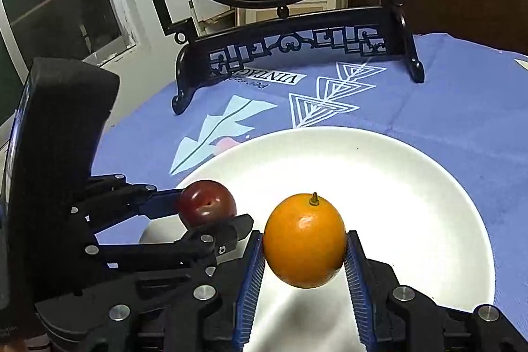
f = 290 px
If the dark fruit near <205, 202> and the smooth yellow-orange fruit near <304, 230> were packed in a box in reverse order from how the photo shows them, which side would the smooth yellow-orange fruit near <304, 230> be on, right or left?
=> left
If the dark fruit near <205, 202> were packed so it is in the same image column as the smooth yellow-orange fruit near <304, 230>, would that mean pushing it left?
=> no
